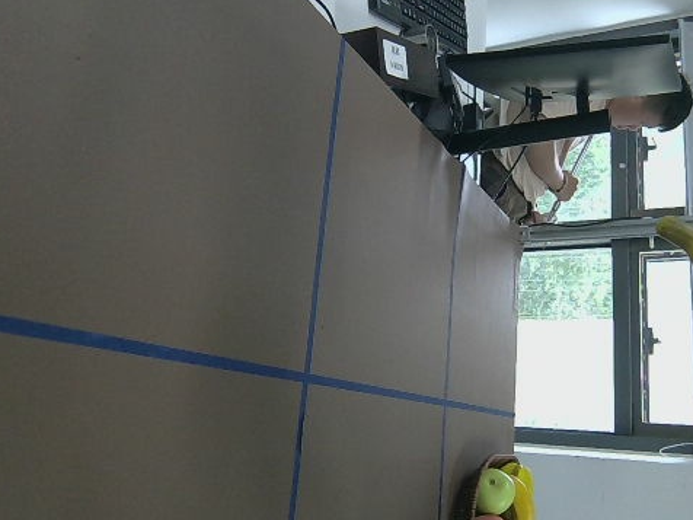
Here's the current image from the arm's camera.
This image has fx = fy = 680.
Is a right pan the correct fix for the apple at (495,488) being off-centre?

Yes.

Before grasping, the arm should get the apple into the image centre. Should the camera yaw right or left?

Right.

